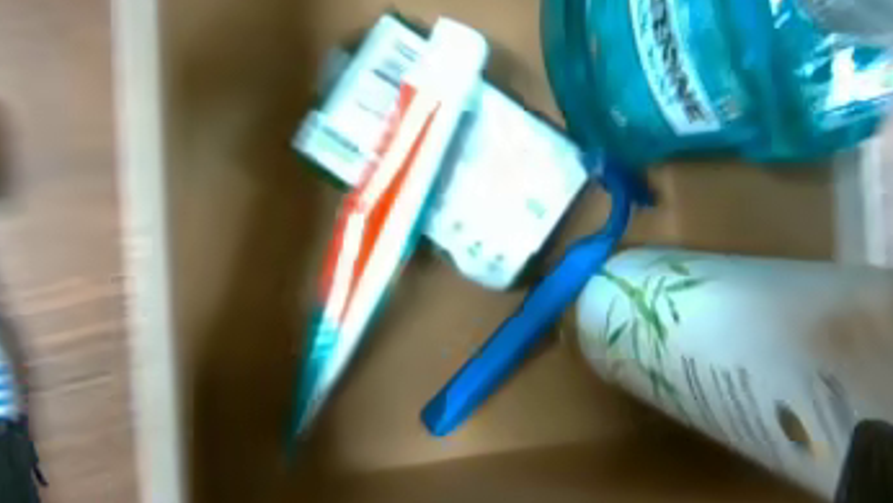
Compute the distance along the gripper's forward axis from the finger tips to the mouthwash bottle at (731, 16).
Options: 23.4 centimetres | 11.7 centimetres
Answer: 11.7 centimetres
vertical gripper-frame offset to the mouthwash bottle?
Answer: up 1.8 centimetres
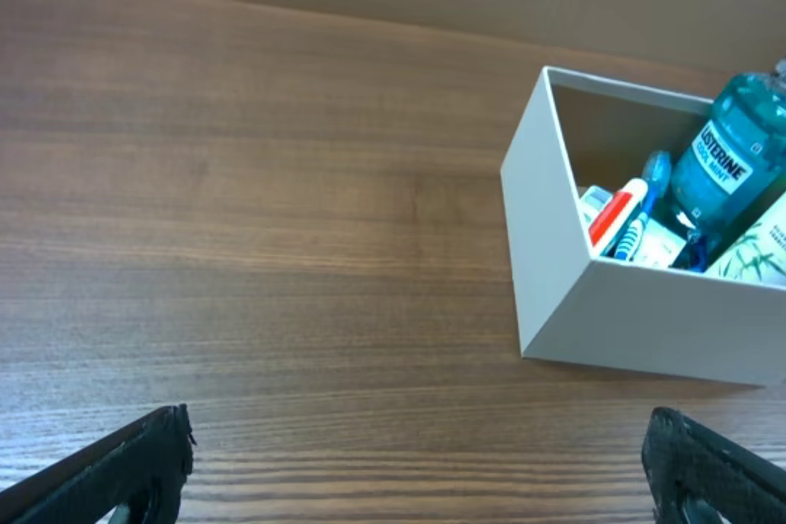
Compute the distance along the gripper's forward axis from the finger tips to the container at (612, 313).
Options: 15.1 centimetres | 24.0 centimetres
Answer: 15.1 centimetres
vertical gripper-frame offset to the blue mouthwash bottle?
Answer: up 1.1 centimetres
